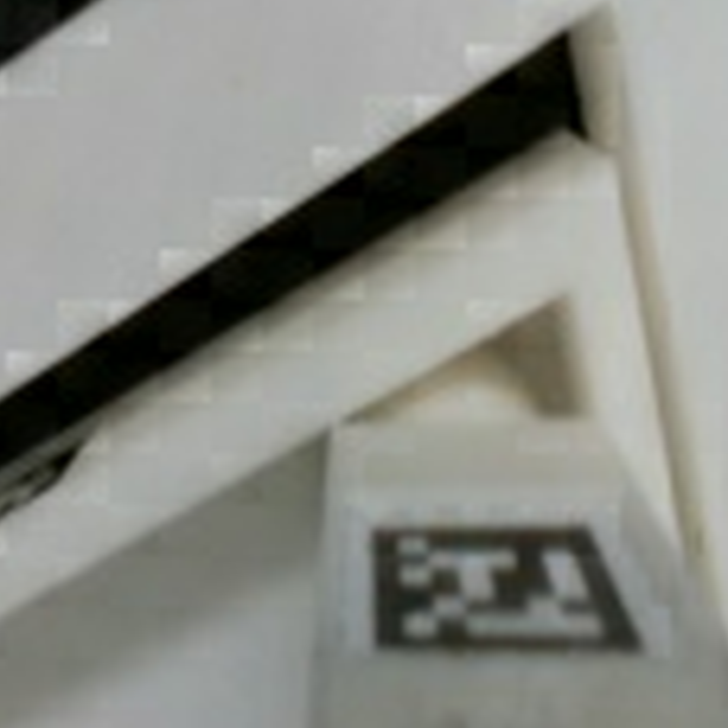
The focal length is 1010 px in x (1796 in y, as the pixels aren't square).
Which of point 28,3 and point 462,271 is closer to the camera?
point 462,271

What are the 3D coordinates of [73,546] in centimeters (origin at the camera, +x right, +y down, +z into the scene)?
(-3.5, 1.2, 12.0)

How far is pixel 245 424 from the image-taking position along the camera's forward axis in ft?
0.39

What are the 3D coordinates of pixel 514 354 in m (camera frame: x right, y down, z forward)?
(0.018, -0.001, 0.125)

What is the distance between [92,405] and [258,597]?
0.03m

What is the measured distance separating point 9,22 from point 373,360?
6.2 centimetres

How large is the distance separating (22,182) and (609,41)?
2.62 inches

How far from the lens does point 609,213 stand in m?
0.11

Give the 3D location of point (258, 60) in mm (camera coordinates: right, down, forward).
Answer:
(-12, -19, 112)

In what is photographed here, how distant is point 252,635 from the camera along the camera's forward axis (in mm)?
148

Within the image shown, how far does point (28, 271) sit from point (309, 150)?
3.4 centimetres

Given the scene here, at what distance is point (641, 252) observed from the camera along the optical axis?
0.12 meters

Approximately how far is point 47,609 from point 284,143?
0.203 feet

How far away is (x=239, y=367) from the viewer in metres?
0.12

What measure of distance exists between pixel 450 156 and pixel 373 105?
24mm

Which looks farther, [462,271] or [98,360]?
[98,360]

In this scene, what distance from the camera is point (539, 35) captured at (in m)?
0.11

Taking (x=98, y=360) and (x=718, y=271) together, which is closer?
(x=718, y=271)

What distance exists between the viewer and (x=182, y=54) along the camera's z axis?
0.369 feet

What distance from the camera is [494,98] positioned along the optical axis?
134 millimetres

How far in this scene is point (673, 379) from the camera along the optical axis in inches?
4.58
